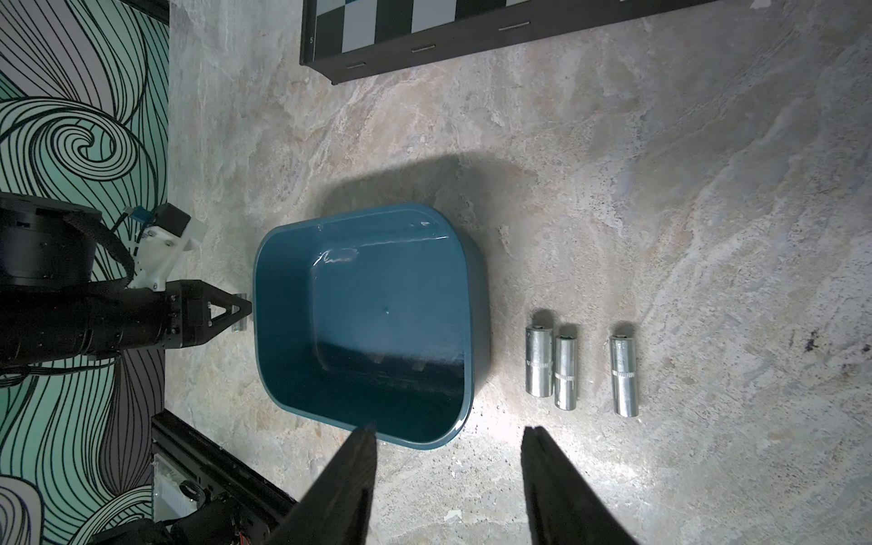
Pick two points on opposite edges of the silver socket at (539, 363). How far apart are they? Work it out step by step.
True span ≈ 4.8 cm
Endpoints: (539, 326), (539, 396)
Span in pixels = 396 − 326 = 70 px
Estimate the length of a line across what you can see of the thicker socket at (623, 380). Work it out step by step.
True span ≈ 5.1 cm
Endpoints: (621, 335), (626, 416)
Span in pixels = √((626 − 621)² + (416 − 335)²) = 81 px
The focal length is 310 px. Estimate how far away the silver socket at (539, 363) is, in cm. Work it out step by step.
Depth = focal length × true span ÷ span in pixels = 310 × 4.8 ÷ 70 = 21.3 cm
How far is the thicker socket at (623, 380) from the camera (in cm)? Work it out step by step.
Depth = focal length × true span ÷ span in pixels = 310 × 5.1 ÷ 81 = 19.5 cm
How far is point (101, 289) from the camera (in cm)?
28.6
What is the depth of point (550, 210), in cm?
22.7
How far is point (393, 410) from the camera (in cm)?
26.3
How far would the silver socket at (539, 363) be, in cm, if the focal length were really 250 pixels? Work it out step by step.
Depth = focal length × true span ÷ span in pixels = 250 × 4.8 ÷ 70 = 17.1 cm
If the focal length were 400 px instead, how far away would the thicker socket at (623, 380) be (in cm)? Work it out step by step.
Depth = focal length × true span ÷ span in pixels = 400 × 5.1 ÷ 81 = 25.2 cm
